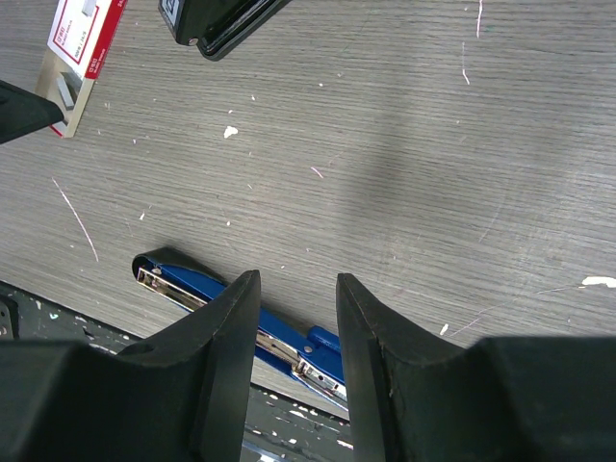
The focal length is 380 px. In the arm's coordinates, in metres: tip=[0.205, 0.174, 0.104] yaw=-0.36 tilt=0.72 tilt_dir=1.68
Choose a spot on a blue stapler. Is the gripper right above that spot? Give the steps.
Blue stapler: at (311, 360)
Spot straight below the gripper: (356, 228)
Error right in the picture ~ -0.021 m
Error up in the picture ~ -0.083 m
Picture right, in the arm's axes = (cos(yaw), sin(yaw)) = (cos(-0.36), sin(-0.36)) = (0.936, -0.352)
Picture up, in the arm's axes = (-sin(yaw), cos(yaw)) = (0.352, 0.936)
Move = error right * picture right + error up * picture up = -0.021 * (0.936, -0.352) + (-0.083) * (0.352, 0.936) = (-0.049, -0.070) m
Target = tip + move = (0.205, 0.174) + (-0.049, -0.070) = (0.156, 0.104) m
Distance to move = sqrt((-0.049)**2 + (-0.070)**2) = 0.085 m
Lined up (within 0.02 m)? 0.085 >= 0.02, so no
